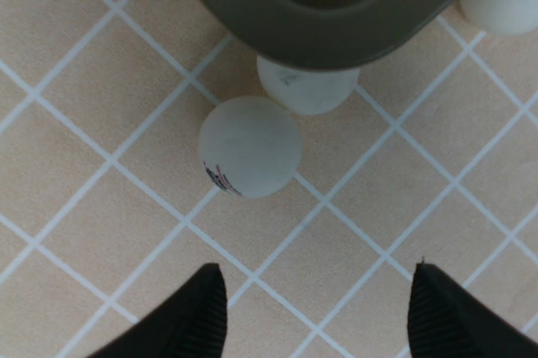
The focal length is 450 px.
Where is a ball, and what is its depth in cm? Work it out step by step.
Pixel: (250, 142)
Endpoints: (198, 147), (301, 147)
Size in pixels = 301 − 198 = 103 px
Actual size ≈ 3.8 cm
Depth = focal length × actual size / size in pixels = 450 × 3.8 / 103 = 16.6 cm
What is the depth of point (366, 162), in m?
0.203
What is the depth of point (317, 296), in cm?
20.7
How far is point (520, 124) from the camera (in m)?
0.211
